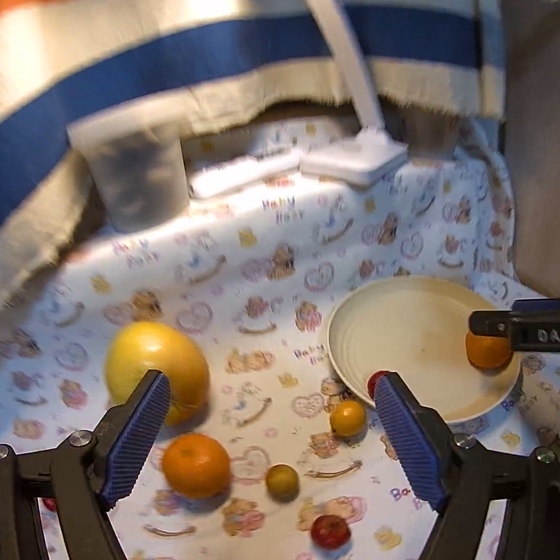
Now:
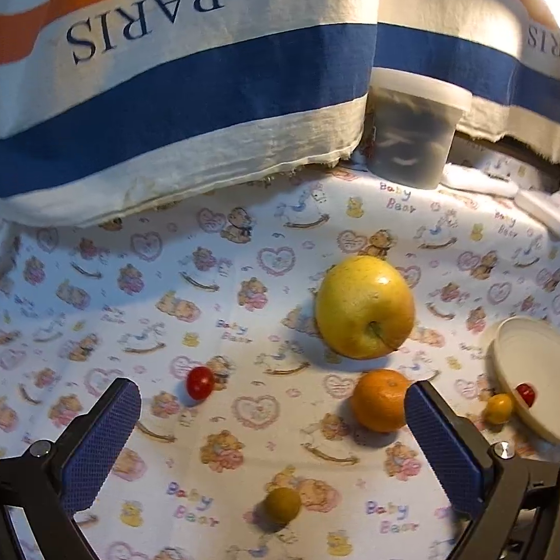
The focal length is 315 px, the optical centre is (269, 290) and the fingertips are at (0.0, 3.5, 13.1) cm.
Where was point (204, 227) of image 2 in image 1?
[5, 355]
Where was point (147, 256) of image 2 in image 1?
out of view
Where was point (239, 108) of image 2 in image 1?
out of view
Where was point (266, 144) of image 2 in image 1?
out of view
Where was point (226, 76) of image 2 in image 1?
out of view
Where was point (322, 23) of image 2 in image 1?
out of view
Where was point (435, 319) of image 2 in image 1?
[254, 339]
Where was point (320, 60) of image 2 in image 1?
out of view
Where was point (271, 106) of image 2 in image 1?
out of view
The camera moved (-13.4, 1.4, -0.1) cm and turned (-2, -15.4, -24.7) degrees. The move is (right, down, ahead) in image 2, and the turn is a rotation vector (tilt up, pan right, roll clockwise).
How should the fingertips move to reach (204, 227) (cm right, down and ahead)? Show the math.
In image 1: (5, 355)
Lens distortion: too large to triangulate
Depth by eye ~ 28.9 cm
Right of the camera ~ -6.2 cm
Down from the camera ~ -6.0 cm
Offset = (right, down, depth) - fingertips = (-6.2, -6.0, 28.9) - (0.0, 3.5, 13.1) = (-6.2, -9.5, 15.8) cm
Would the fingertips close on that exact spot? no
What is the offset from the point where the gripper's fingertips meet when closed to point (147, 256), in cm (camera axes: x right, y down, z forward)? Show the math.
In image 1: out of view, so can't triangulate
Depth by eye ~ 30.3 cm
Right of the camera ~ -12.5 cm
Down from the camera ~ -3.5 cm
Offset = (right, down, depth) - fingertips = (-12.5, -3.5, 30.3) - (0.0, 3.5, 13.1) = (-12.5, -7.0, 17.2) cm
Would the fingertips close on that exact spot? no
